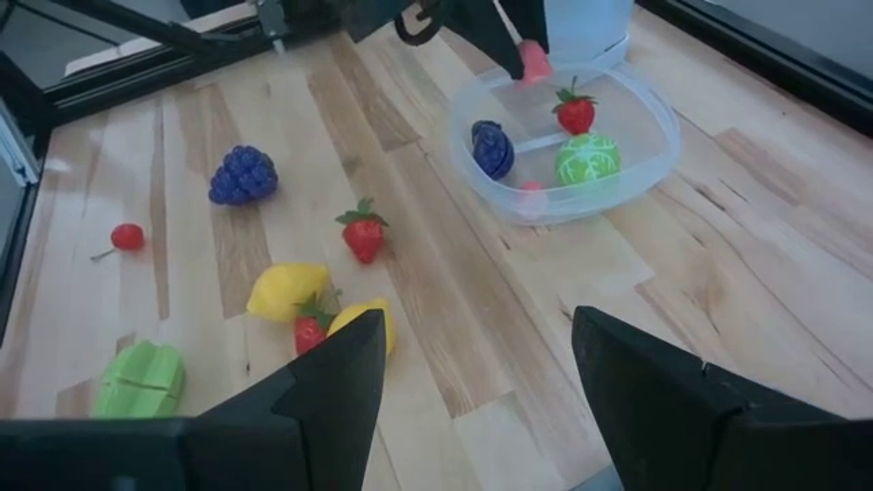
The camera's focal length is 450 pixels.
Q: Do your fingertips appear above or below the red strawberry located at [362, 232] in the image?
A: In the image, the fingertips are below the red strawberry located at [362, 232].
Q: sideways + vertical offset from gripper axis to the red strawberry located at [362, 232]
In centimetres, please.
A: Move 7.1 cm left and 5.5 cm down.
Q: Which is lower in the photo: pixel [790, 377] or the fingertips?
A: In the photo, pixel [790, 377] appears lower than the fingertips.
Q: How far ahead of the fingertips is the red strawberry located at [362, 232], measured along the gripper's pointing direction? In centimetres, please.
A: 23.4 cm from the fingertips.
